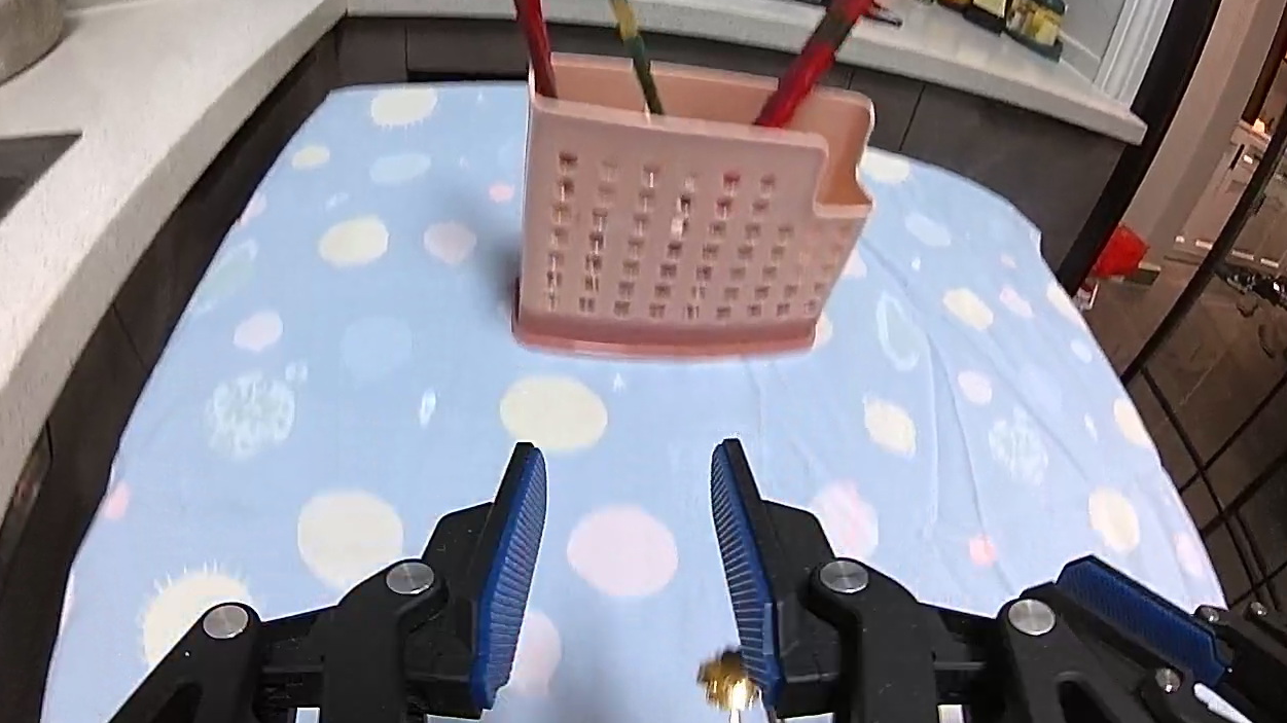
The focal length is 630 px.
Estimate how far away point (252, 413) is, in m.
0.279
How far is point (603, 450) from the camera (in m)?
0.305
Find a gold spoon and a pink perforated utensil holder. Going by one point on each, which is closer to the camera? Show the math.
Gold spoon: at (729, 689), depth: about 21.6 cm
Pink perforated utensil holder: at (695, 230), depth: about 30.2 cm
Depths: 21.6 < 30.2
Closer: gold spoon
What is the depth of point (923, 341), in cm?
40.3
